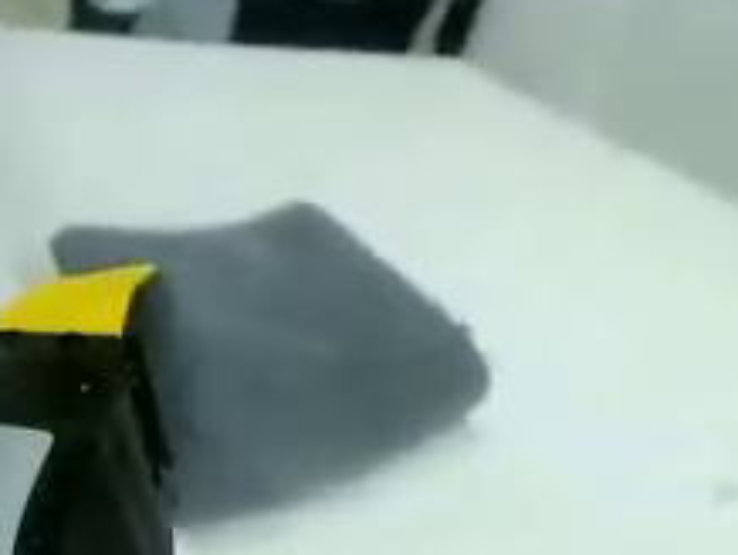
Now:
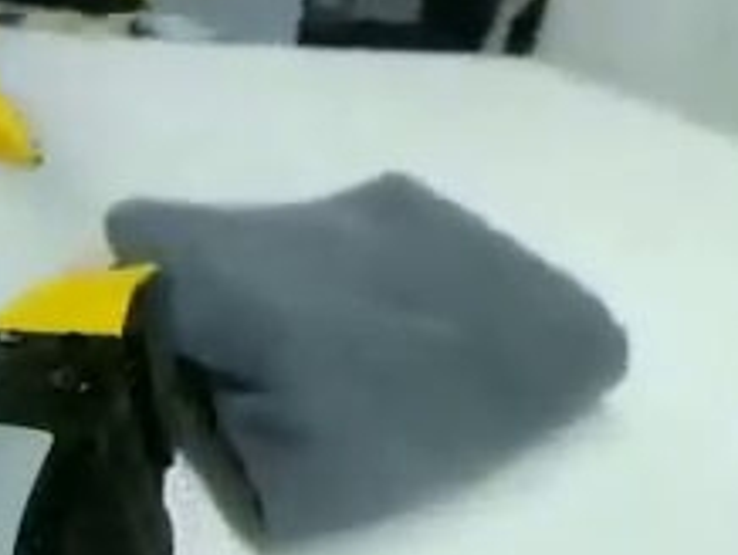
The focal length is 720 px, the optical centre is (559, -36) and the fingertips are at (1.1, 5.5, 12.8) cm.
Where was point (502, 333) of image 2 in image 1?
[377, 356]
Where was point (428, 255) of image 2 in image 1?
[319, 283]
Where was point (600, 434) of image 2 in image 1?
[461, 450]
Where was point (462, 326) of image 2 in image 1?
[341, 348]
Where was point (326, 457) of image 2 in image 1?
[224, 460]
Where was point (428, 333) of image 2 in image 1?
[314, 357]
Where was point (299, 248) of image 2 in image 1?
[213, 274]
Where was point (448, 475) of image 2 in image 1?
[320, 482]
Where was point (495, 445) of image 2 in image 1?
[366, 458]
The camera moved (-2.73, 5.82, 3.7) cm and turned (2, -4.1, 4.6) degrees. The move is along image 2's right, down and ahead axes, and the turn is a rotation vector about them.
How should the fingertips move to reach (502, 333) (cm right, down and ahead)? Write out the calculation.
In image 1: (377, 356)
Lens distortion: too large to triangulate
Estimated depth ≈ 26.8 cm
Right of the camera ≈ -2.3 cm
Down from the camera ≈ 15.2 cm
Offset = (right, down, depth) - fingertips = (-2.3, 15.2, 26.8) - (1.1, 5.5, 12.8) = (-3.4, 9.7, 14.0) cm
Would the fingertips close on that exact spot? no
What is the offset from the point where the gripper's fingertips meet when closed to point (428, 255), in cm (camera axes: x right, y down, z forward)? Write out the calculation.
In image 1: (319, 283)
Lens distortion: too large to triangulate
Estimated depth ≈ 31.1 cm
Right of the camera ≈ -6.1 cm
Down from the camera ≈ 13.5 cm
Offset = (right, down, depth) - fingertips = (-6.1, 13.5, 31.1) - (1.1, 5.5, 12.8) = (-7.2, 8.0, 18.3) cm
Would the fingertips close on that exact spot? no
